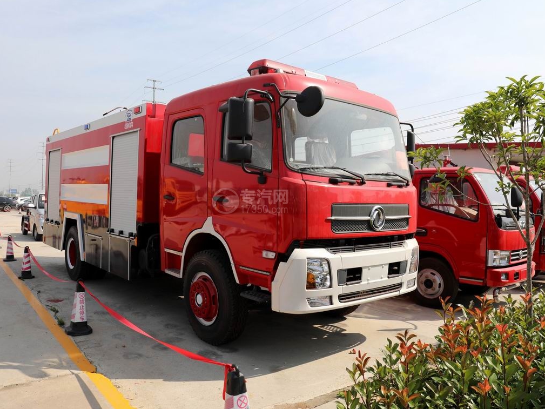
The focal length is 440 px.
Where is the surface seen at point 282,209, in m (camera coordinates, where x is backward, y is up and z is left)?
(-4.03, -0.05, -0.09)

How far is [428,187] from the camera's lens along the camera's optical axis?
7029 mm

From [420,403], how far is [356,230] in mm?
2236

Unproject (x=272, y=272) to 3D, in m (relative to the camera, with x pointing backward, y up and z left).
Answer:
(-4.11, -0.63, 0.00)

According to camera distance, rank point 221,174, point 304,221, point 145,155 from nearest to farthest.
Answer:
1. point 304,221
2. point 221,174
3. point 145,155

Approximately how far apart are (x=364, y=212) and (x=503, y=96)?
160cm

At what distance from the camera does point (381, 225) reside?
457 centimetres

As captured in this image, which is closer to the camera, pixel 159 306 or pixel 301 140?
pixel 301 140

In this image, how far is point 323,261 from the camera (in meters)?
4.04

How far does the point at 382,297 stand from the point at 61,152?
7320mm

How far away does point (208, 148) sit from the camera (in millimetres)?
4851

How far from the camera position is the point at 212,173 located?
15.7ft

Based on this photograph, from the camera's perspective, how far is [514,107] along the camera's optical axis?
3.97 meters

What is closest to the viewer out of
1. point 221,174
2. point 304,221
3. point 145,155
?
point 304,221

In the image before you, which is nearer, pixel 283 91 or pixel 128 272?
pixel 283 91

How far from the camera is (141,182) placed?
5.91 metres

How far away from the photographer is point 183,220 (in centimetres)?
514

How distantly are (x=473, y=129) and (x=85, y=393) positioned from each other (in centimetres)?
426

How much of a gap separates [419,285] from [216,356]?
3859mm

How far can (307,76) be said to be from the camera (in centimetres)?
461

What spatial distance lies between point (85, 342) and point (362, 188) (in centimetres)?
351

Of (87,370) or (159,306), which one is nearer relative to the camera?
(87,370)

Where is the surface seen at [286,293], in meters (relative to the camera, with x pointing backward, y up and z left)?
(-3.98, -0.80, -0.12)
